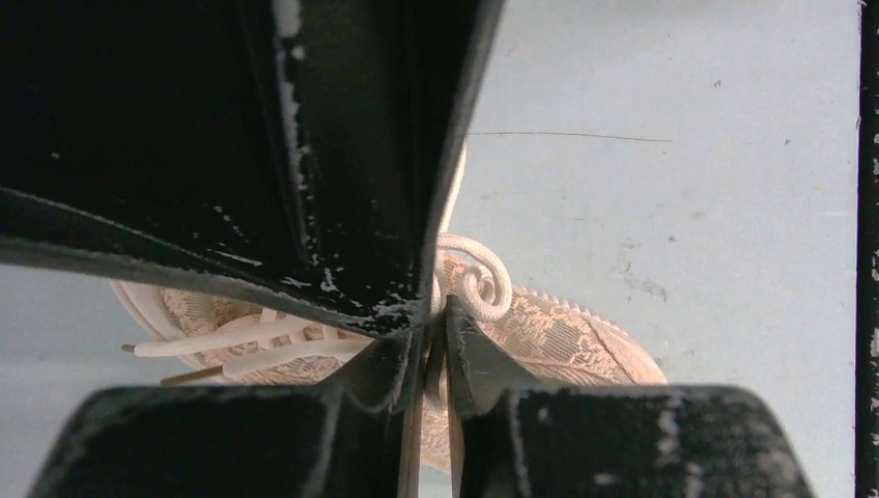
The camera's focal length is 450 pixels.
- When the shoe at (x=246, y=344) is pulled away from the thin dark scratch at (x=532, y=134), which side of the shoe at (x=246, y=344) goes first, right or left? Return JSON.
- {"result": "left"}
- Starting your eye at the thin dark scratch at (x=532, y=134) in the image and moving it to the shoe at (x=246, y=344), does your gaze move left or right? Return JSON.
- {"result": "left"}
